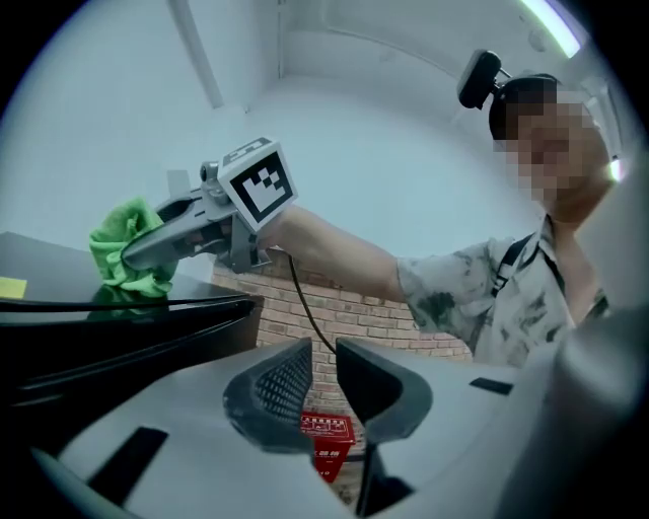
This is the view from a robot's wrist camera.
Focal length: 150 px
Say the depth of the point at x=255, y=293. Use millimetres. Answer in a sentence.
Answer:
Looking through the camera, the point at x=255, y=293 is about 744 millimetres away.
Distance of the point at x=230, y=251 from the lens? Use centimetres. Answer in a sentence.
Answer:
In this image, the depth of the point at x=230, y=251 is roughly 15.8 centimetres.
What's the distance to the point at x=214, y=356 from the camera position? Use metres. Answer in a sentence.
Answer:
Relative to the camera, the point at x=214, y=356 sits at a depth of 0.151 metres.
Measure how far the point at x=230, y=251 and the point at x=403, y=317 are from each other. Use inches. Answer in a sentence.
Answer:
The 3D distance between the point at x=230, y=251 and the point at x=403, y=317 comes to 36.3 inches.
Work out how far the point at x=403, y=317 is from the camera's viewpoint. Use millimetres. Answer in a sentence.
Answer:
Looking through the camera, the point at x=403, y=317 is about 805 millimetres away.
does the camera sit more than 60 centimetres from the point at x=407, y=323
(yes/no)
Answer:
Yes.
